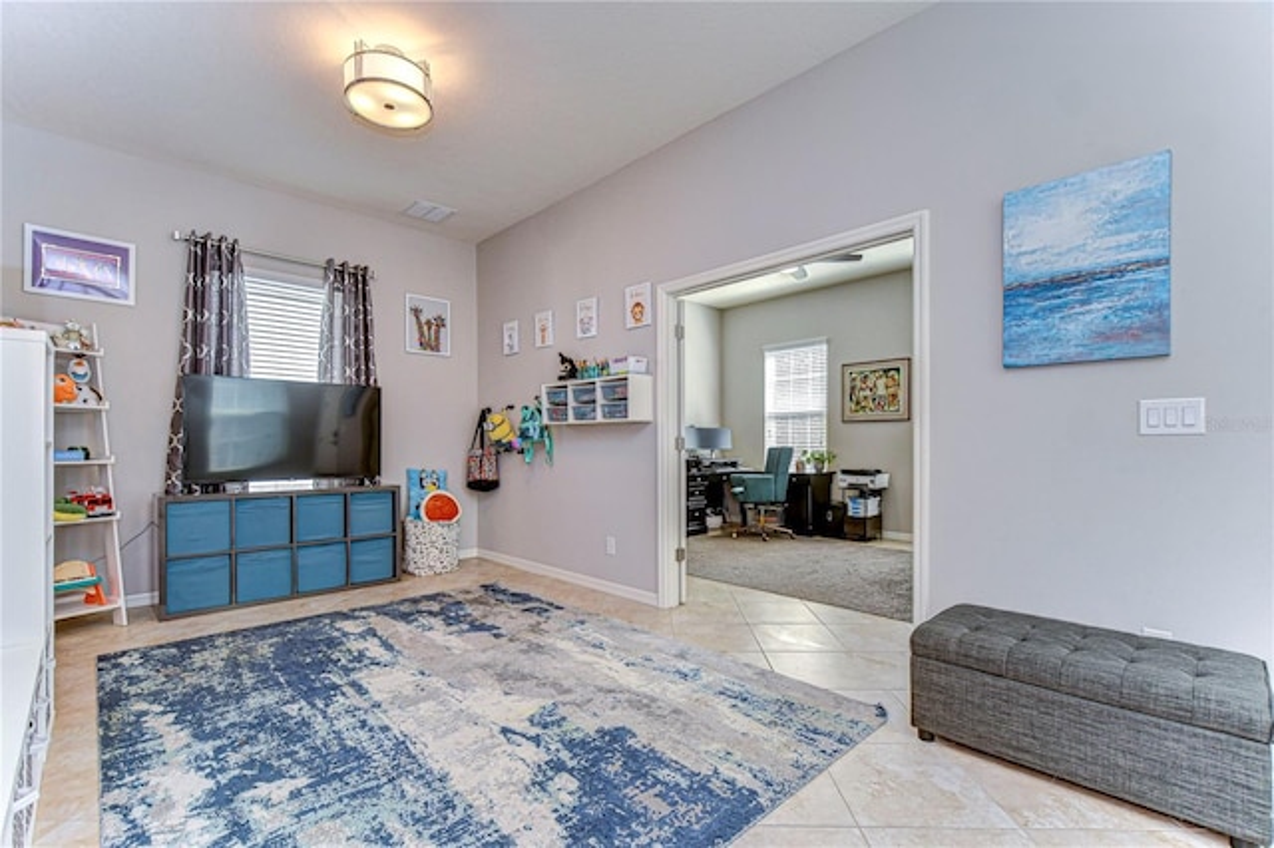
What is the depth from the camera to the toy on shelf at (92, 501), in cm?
351.2
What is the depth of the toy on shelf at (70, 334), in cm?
348.0
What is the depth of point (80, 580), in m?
3.387
